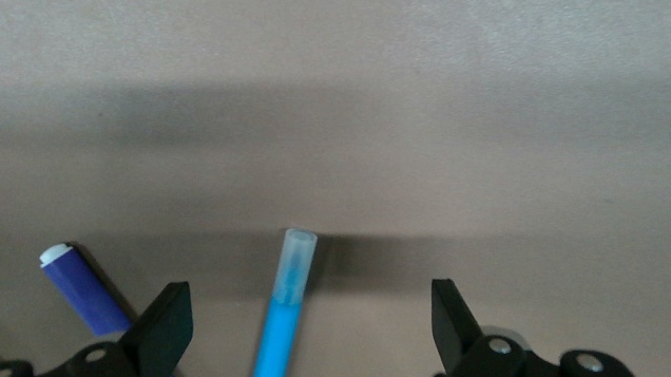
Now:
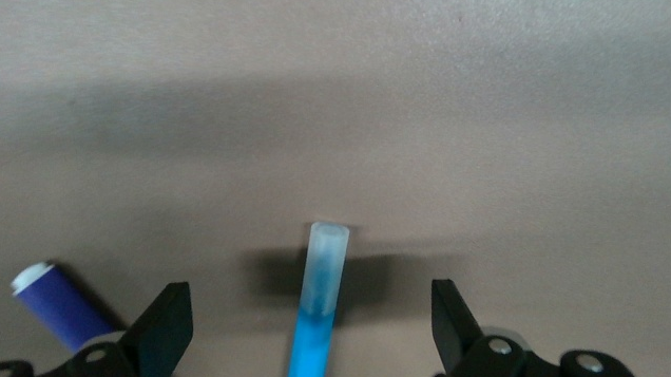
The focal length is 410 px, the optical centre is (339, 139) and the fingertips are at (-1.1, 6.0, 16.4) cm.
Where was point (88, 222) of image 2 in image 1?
[104, 212]
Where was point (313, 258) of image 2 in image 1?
[285, 258]
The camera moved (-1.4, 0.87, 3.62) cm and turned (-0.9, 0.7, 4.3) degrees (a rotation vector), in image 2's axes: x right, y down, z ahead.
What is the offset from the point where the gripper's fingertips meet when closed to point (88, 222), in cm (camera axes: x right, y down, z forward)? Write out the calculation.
Match in image 1: (104, 212)
Lens distortion: small
Corrected for the turn = (104, 212) rotated by (0.9, -0.7, -4.3) degrees = (104, 224)
Shift in x = 104 − 88 = 16 px
Pixels from centre = 104 − 339 = -235 px
Depth = (focal length × move right − pixels from centre × move ahead) / shift = (410 × (-1.4) − (-235) × 3.62) / 16 = (-574 − (-850.7)) / 16 = 276.7 / 16 = 17.3 cm
Right of the camera = (x − centre x) × depth / focal length = (88 − 339) × 17.3 / 410 = -10.6 cm
Down from the camera = (y − centre y) × depth / focal length = (222 − 139) × 17.3 / 410 = 3.5 cm
Offset = (right, down, depth) − fingertips = (-10.6, 3.5, 17.3) − (-1.1, 6.0, 16.4) = (-9.5, -2.5, 0.9) cm
Between the fingers? no
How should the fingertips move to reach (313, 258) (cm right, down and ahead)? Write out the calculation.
Match in image 1: (285, 258)
Lens distortion: small
Corrected for the turn = (285, 258) rotated by (0.9, -0.7, -4.3) degrees = (289, 255)
Shift in x = 289 − 313 = -24 px
Pixels from centre = 289 − 339 = -50 px
Depth = (focal length × move right − pixels from centre × move ahead) / shift = (410 × (-1.4) − (-50) × 3.62) / (-24) = (-574 − (-181)) / (-24) = -393 / (-24) = 16.4 cm
Right of the camera = (x − centre x) × depth / focal length = (313 − 339) × 16.4 / 410 = -1.0 cm
Down from the camera = (y − centre y) × depth / focal length = (258 − 139) × 16.4 / 410 = 4.8 cm
Offset = (right, down, depth) − fingertips = (-1.0, 4.8, 16.4) − (-1.1, 6.0, 16.4) = (0.1, -1.2, 0.0) cm
Between the fingers? maybe
